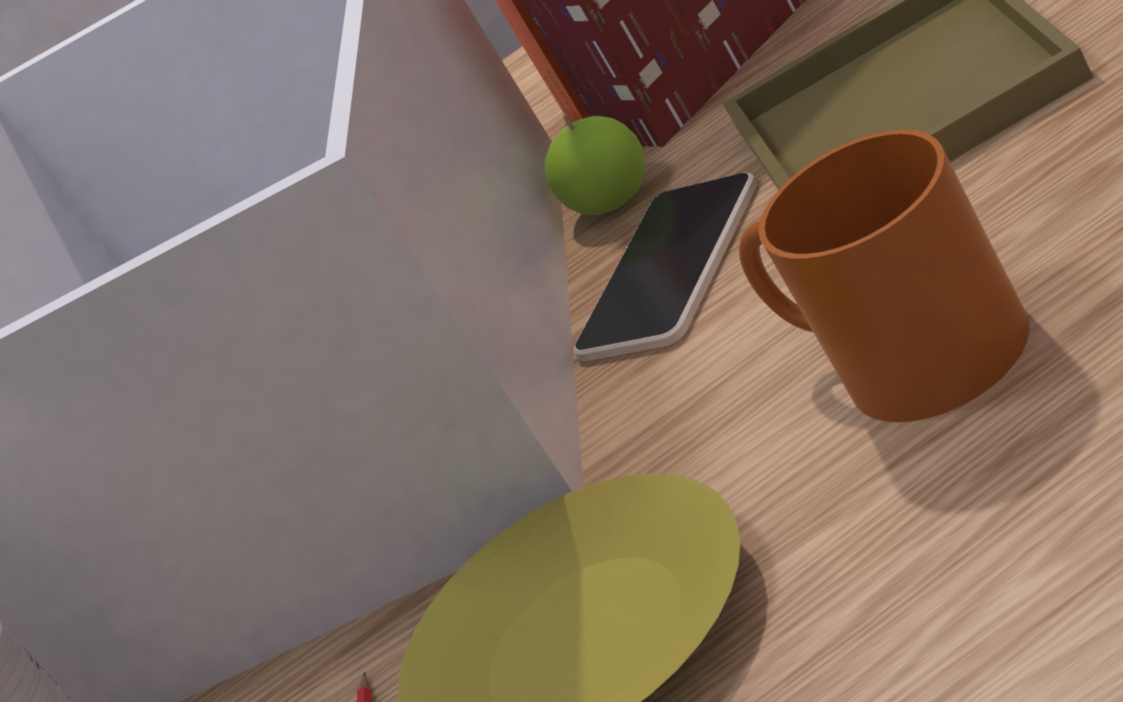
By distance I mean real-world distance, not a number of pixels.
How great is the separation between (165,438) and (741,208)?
0.358m

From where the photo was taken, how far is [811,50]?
1241 millimetres

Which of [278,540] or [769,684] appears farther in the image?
[278,540]

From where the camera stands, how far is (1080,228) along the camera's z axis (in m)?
0.993

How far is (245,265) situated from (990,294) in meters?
0.332

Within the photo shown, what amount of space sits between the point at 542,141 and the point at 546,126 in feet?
0.238

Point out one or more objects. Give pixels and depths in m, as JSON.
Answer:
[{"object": "plate", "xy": [581, 598], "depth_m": 0.959}, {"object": "phone", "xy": [666, 268], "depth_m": 1.149}]

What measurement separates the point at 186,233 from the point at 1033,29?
0.480 metres

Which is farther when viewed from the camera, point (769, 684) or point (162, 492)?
point (162, 492)

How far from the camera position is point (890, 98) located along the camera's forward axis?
1182mm

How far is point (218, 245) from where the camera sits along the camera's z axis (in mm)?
938

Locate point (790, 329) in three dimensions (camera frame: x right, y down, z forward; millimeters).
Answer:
(115, -11, 1054)

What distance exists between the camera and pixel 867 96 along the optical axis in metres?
1.197

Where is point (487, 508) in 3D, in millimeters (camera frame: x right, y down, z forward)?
(-36, 76, 1018)

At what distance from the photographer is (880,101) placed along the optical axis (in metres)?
1.185

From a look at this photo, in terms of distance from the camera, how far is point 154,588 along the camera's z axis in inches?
40.80

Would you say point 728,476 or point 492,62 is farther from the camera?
point 492,62

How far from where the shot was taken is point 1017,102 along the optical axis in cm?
109.2
